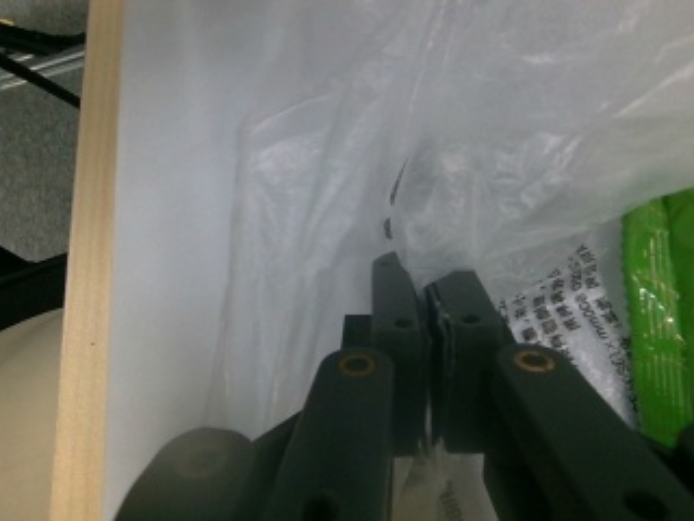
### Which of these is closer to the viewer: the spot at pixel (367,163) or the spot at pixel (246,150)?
the spot at pixel (367,163)

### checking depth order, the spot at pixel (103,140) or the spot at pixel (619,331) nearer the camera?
the spot at pixel (619,331)

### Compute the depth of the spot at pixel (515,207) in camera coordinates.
around 106 mm

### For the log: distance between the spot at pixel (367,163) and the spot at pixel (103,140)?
around 114 mm

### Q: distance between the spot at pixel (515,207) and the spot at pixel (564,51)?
around 46 mm

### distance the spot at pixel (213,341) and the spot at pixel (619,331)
around 99 mm

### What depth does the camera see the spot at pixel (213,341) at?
around 131 mm

